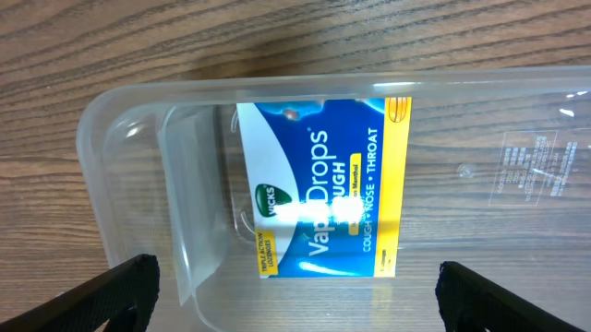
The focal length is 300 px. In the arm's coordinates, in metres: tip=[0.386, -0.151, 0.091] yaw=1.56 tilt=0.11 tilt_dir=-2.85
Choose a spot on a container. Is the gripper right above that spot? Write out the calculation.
Container: pixel (460, 193)
Going straight down, the gripper lands at: (298, 193)
Gap right in the picture ≈ 0.102 m
Gap up in the picture ≈ -0.015 m
Picture right, in the arm's axes = (cos(yaw), sin(yaw)) = (cos(1.56), sin(1.56)) = (0.011, 1.000)
Picture up, in the arm's axes = (-sin(yaw), cos(yaw)) = (-1.000, 0.011)
Move = gap right × picture right + gap up × picture up = 0.102 × (0.011, 1.000) + (-0.015) × (-1.000, 0.011) = (0.016, 0.102) m
Target = tip + move = (0.386, -0.151) + (0.016, 0.102) = (0.402, -0.049) m
Distance to move = √(0.016² + 0.102²) = 0.103 m
Lined up (within 0.02 m)? 0.103 ≥ 0.02, so no
